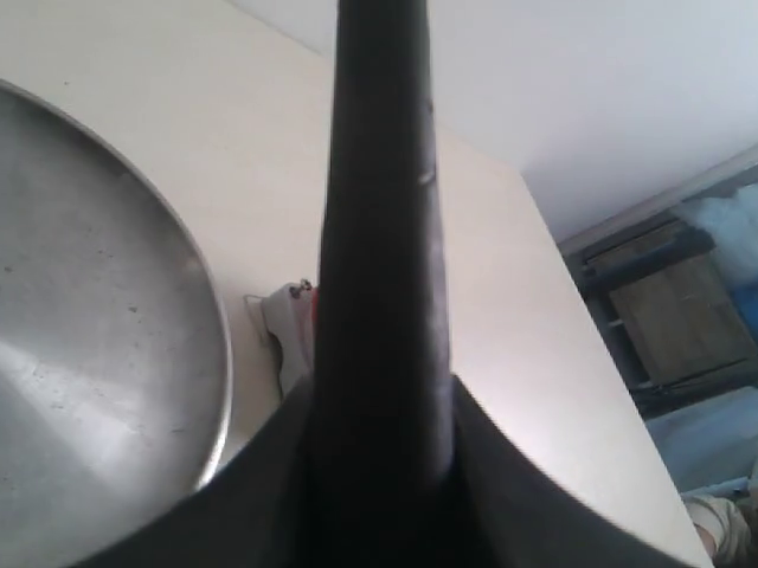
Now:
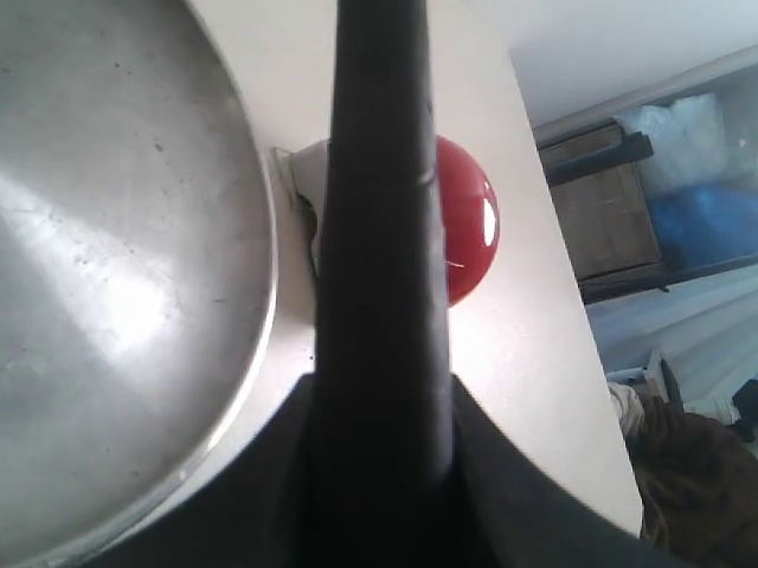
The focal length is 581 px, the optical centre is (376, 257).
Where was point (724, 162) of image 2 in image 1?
out of view
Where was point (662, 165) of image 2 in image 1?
[736, 253]
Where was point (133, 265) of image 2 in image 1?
[102, 406]
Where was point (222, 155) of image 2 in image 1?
[188, 309]
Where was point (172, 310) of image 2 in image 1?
[135, 441]
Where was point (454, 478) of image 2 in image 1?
on the gripper
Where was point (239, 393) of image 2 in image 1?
hidden
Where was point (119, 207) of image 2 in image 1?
[93, 361]
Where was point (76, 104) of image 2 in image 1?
[64, 287]
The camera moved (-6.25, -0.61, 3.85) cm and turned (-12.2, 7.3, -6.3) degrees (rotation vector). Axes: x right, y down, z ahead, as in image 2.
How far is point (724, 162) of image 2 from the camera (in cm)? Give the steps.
Match in image 1: out of view, so can't triangulate
Depth by eye ≈ 365.4 cm
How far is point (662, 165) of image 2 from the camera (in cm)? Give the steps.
Match in image 1: (736, 253)
Lens distortion: small
Without the rotation = (736, 253) rotated by (12.2, -7.3, 6.3) degrees = (650, 166)
Parallax in x = 650 − 662 = -12 px
Pixels from centre = 650 − 376 = 274 px
Depth = (focal length × move right − pixels from centre × move ahead) ÷ parallax = (581 × (-6.25) − 274 × 3.85) ÷ (-12) = (-3631.25 − 1054.9) ÷ (-12) = -4686.15 ÷ (-12) = 390.5 cm
